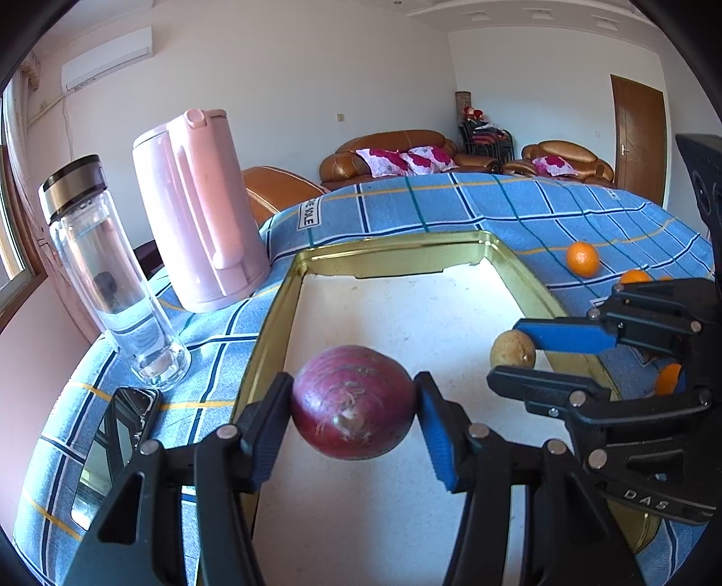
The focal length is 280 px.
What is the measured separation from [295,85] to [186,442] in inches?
112.06

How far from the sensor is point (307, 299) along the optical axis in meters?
0.254

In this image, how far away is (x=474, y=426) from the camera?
0.250ft

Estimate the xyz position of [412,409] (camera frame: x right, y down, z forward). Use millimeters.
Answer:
(23, 39, 98)

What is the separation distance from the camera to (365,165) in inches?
89.45

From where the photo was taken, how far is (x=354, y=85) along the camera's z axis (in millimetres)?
2266

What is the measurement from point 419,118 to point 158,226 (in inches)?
150.15

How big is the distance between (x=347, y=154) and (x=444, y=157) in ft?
3.623

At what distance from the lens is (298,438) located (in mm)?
151

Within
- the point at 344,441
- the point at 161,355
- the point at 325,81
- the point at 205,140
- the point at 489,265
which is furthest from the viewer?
the point at 325,81

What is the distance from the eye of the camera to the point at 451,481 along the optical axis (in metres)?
0.063

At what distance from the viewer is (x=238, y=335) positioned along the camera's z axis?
249mm

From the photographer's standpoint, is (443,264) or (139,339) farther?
(443,264)

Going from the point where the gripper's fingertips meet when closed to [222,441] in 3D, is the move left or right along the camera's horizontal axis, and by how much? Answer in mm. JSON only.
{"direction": "left", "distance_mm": 39}

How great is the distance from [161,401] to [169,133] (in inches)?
9.85

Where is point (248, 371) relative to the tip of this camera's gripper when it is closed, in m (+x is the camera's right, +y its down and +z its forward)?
(-0.058, 0.001, 0.015)

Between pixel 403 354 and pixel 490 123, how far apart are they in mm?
4340

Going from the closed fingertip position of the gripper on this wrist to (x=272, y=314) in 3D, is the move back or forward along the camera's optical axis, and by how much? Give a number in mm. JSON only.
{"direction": "forward", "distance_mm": 59}

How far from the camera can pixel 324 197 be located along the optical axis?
1.308ft

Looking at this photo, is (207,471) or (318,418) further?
(318,418)

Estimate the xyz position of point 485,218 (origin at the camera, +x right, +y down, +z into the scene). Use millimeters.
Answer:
(188, -127, 343)

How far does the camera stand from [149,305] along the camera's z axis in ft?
0.623

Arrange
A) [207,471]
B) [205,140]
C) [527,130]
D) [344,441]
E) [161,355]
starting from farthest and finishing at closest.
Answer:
1. [527,130]
2. [161,355]
3. [205,140]
4. [344,441]
5. [207,471]

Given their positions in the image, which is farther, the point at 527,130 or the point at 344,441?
the point at 527,130

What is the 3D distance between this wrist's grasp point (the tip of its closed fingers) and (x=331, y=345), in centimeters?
8.4

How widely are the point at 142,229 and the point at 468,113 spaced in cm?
424.1

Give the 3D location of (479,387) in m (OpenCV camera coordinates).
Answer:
(0.083, 0.052, 0.161)
